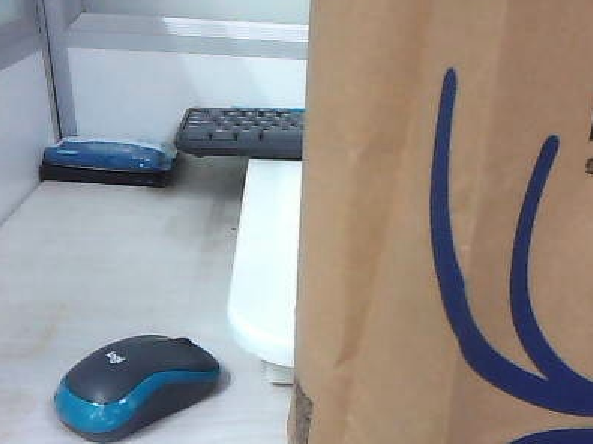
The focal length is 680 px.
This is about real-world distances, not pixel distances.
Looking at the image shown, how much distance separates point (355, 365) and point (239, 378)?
7.94 inches

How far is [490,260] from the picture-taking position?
0.179m

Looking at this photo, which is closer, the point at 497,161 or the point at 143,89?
the point at 497,161

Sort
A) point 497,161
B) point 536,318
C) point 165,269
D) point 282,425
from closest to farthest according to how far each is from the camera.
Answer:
1. point 497,161
2. point 536,318
3. point 282,425
4. point 165,269

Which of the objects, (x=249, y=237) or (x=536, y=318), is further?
(x=249, y=237)

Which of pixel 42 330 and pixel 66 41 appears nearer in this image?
pixel 42 330

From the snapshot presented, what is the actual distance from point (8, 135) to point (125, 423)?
384mm

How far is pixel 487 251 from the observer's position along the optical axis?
0.583ft

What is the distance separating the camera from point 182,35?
77.2cm

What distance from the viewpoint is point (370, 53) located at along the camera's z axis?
0.197m

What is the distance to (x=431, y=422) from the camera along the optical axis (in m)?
0.197

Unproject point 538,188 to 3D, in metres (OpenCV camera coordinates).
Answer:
(0.062, -0.009, 0.175)

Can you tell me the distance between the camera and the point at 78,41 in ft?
2.532

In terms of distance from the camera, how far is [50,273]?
1.781 feet

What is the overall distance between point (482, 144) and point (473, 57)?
0.81 inches

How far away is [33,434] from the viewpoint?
37.0cm

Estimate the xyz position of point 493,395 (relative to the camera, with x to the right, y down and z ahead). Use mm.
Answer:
(58, 51, 195)

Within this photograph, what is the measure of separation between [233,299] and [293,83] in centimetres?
43.7

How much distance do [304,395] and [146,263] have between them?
0.321m

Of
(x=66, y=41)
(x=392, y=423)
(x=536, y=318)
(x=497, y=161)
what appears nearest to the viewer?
(x=497, y=161)

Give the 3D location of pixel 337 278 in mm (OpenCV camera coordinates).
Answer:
(14, 19, 233)

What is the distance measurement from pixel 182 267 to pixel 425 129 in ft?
1.331

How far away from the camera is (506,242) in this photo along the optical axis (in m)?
0.178
